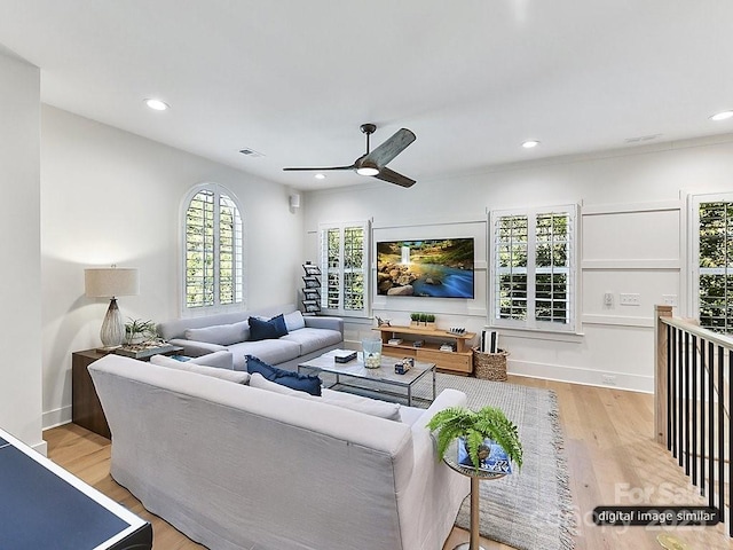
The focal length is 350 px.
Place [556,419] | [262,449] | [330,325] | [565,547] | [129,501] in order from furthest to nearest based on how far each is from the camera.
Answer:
[330,325]
[556,419]
[129,501]
[565,547]
[262,449]

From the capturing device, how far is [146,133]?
144 inches

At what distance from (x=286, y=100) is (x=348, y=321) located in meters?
3.67

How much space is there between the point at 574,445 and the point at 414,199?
3.68 meters

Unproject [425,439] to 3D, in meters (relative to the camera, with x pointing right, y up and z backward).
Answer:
(0.26, -0.74, -1.56)

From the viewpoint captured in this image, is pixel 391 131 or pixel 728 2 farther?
pixel 391 131

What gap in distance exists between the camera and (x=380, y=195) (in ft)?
18.2

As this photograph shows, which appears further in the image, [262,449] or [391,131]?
[391,131]

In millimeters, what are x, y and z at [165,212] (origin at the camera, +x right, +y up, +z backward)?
(-2298, 714, -3982)

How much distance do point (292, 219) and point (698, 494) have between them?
555 centimetres

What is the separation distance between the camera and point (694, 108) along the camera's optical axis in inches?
119

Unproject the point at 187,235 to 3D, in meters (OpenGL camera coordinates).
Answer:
(-2.17, 0.48, -4.22)

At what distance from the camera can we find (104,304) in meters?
3.44

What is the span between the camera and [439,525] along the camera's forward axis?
5.49 ft

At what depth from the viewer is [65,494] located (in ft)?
2.50

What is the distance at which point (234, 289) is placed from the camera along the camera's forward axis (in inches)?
191

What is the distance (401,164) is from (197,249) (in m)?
2.82

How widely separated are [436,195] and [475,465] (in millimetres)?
4197

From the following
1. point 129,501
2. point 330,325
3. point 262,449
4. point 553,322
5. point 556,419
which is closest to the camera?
point 262,449

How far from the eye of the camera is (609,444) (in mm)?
2799

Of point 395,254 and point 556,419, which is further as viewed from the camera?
point 395,254

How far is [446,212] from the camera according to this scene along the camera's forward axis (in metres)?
5.06

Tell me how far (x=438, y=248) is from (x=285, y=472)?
159 inches
